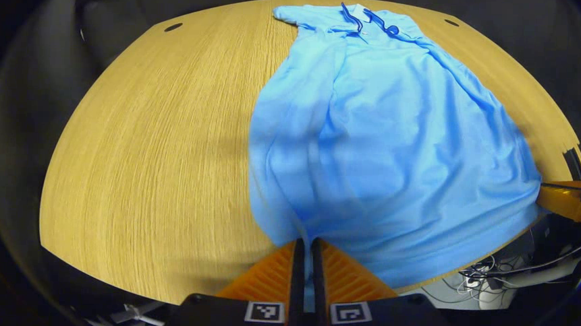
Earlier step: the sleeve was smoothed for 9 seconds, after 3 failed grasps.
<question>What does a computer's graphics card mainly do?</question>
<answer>It processes and renders the images shown on the screen.</answer>
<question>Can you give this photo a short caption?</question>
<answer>A blue garment lies spread out on a pale wooden table in front of a robot gripper.</answer>
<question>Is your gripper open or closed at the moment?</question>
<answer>Closed, or nearly closed</answer>
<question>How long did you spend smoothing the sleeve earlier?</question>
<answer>9 seconds</answer>
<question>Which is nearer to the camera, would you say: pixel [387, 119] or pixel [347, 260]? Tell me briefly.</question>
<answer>It's pixel [347, 260].</answer>
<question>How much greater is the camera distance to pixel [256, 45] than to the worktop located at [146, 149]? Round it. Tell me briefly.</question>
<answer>The gap is 0.09 meters.</answer>
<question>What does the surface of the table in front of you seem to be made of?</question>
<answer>It looks like wood or a wood-effect laminate.</answer>
